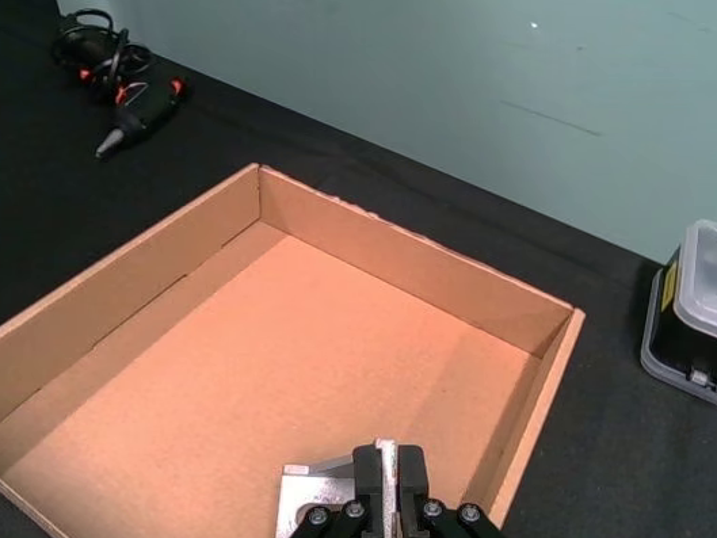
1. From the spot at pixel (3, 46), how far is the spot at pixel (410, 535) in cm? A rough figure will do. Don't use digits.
fifty-six centimetres
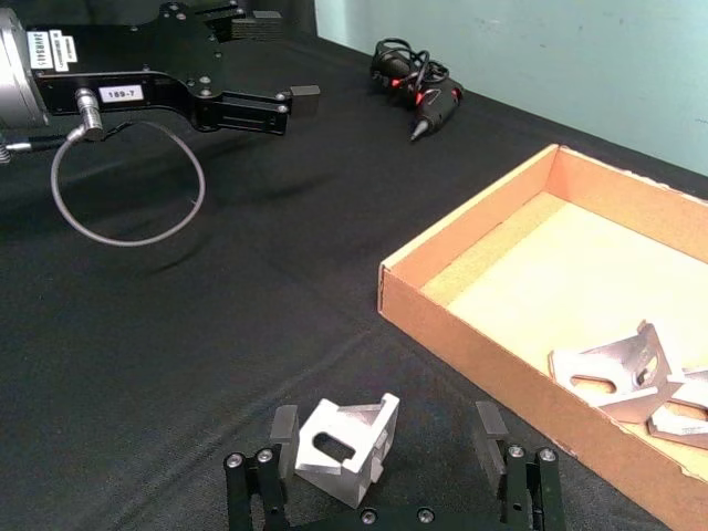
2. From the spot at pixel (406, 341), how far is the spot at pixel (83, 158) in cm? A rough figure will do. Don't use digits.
thirty-three centimetres
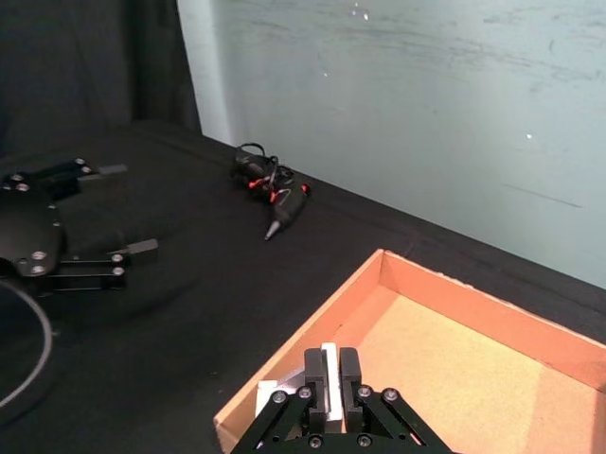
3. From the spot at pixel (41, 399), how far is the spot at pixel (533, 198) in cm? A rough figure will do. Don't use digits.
seventy centimetres
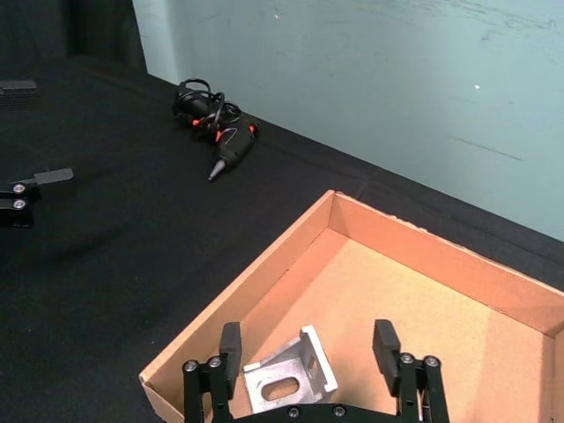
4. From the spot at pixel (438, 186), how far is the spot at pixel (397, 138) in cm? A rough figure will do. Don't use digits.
twelve centimetres
